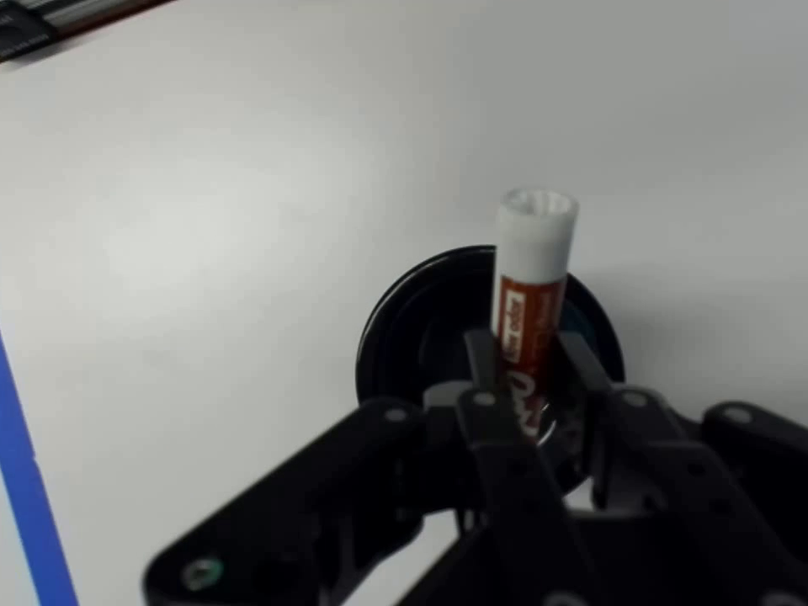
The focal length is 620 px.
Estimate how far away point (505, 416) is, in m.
0.12
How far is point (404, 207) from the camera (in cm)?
33.1
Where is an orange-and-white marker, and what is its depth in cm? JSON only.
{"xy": [538, 211], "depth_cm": 14.9}
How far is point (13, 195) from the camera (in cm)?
35.6
